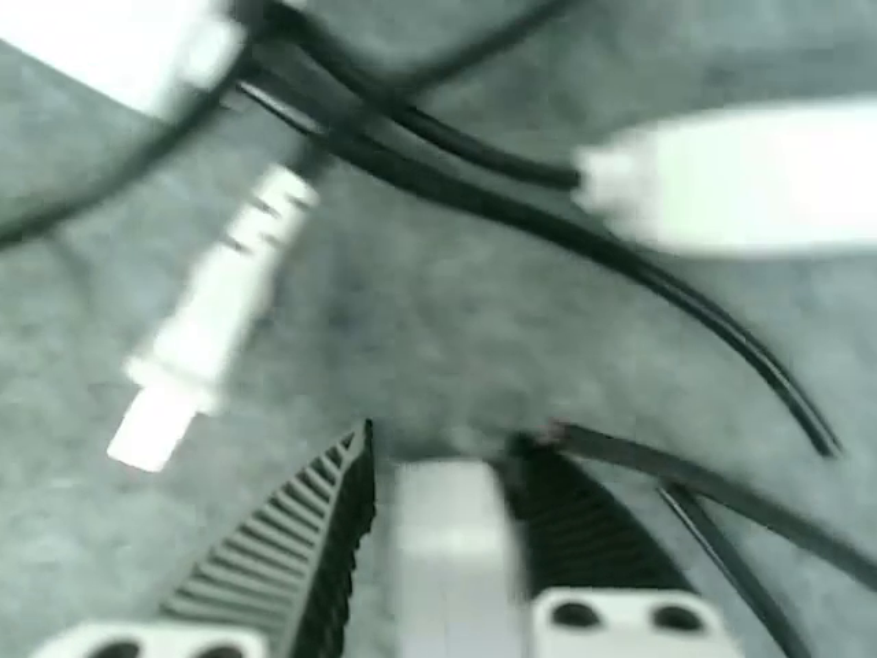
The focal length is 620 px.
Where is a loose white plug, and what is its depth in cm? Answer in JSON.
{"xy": [207, 315], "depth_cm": 9.4}
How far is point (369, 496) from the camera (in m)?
0.11
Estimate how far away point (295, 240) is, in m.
0.10
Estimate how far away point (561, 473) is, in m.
0.10
